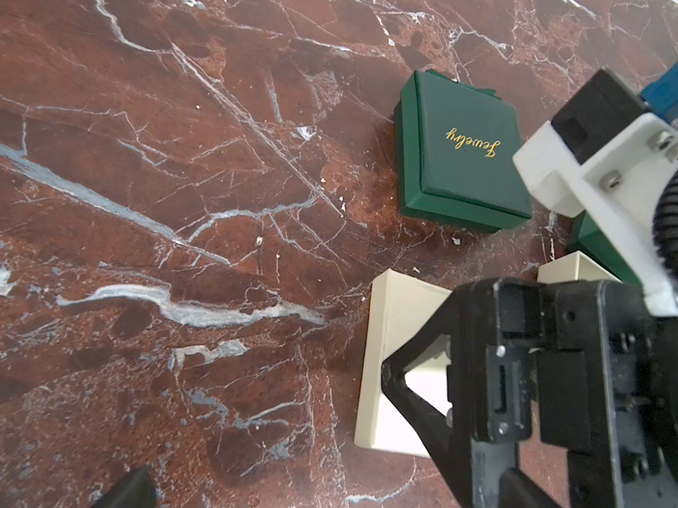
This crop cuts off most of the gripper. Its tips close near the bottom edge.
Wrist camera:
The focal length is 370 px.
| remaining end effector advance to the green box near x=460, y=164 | 173 mm. |
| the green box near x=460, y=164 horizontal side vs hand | Right. |
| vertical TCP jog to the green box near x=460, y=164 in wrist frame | 45 mm up. |
